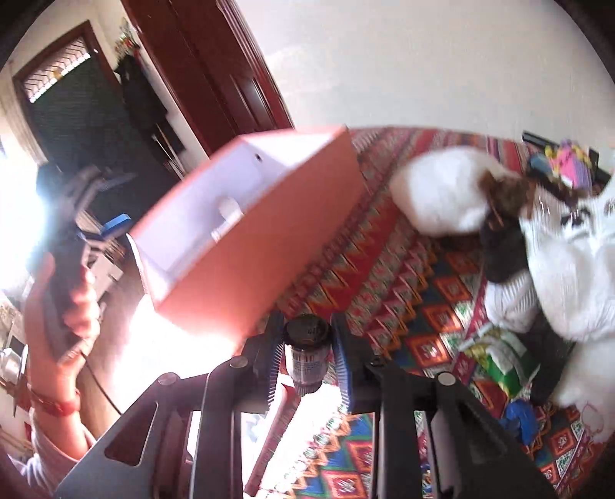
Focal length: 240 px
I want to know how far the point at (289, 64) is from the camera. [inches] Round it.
24 inches
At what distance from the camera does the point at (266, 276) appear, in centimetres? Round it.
28 centimetres
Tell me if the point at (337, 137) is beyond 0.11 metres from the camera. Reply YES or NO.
YES
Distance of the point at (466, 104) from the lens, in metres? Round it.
0.39 metres
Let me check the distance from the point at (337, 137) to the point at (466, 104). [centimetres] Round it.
44 centimetres
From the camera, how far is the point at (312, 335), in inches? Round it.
4 inches
